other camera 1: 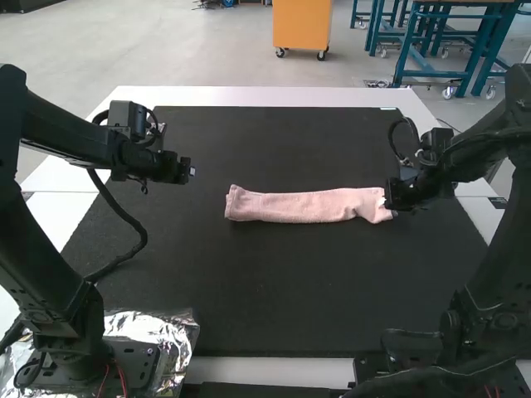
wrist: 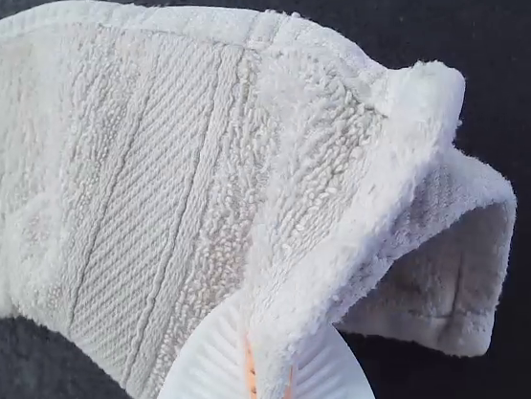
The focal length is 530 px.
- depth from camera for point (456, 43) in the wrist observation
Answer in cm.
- 14.2cm
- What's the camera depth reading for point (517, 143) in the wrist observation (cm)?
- 13.4cm
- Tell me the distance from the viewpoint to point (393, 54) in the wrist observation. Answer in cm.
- 14.7cm
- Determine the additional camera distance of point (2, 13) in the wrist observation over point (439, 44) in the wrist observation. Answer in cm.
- 5.0cm
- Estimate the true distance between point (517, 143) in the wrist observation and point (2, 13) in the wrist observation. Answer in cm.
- 21.0cm
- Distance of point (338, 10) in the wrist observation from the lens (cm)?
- 15.3cm
